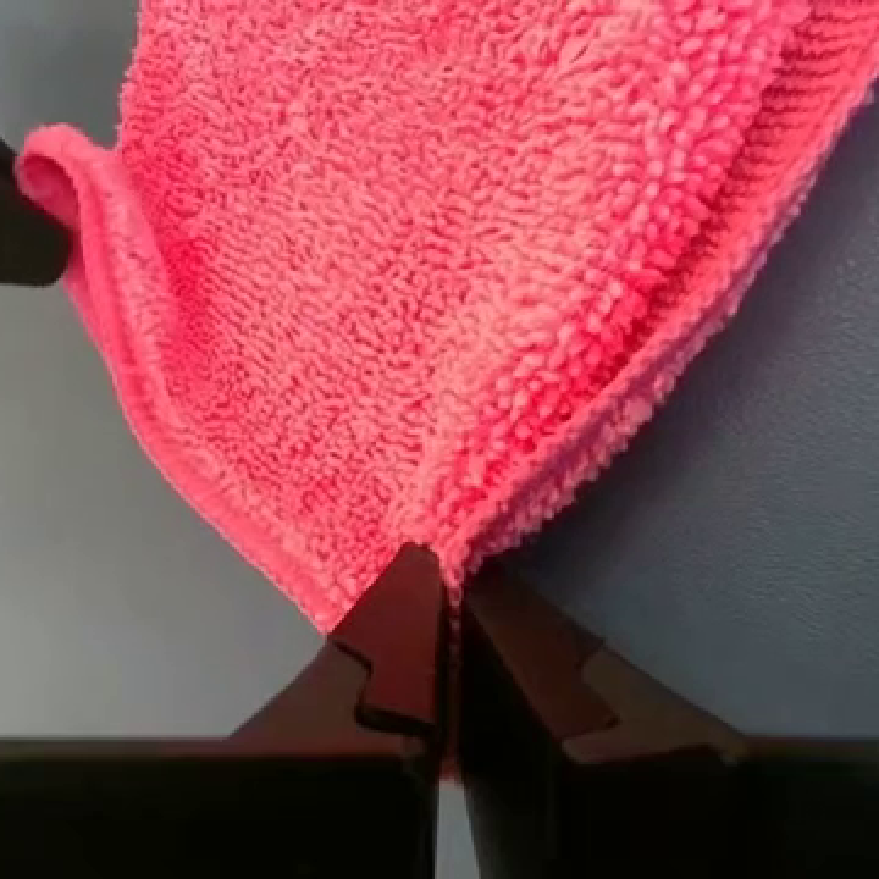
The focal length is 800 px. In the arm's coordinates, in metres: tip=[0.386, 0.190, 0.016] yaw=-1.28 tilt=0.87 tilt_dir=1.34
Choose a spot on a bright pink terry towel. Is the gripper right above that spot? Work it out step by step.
Bright pink terry towel: at (430, 211)
Spot straight below the gripper: (472, 573)
Offset right in the picture ≈ -0.007 m
Offset up in the picture ≈ 0.054 m
Picture right, in the arm's axes = (cos(yaw), sin(yaw)) = (cos(-1.28), sin(-1.28)) = (0.287, -0.958)
Picture up, in the arm's axes = (-sin(yaw), cos(yaw)) = (0.958, 0.287)
Move = offset right × picture right + offset up × picture up = -0.007 × (0.287, -0.958) + 0.054 × (0.958, 0.287) = (0.050, 0.022) m
Goal = tip + move = (0.386, 0.190) + (0.050, 0.022) = (0.436, 0.212) m
Length of the move = √(0.050² + 0.022²) = 0.055 m
Lined up (within 0.02 m)? 0.055 ≥ 0.02, so no
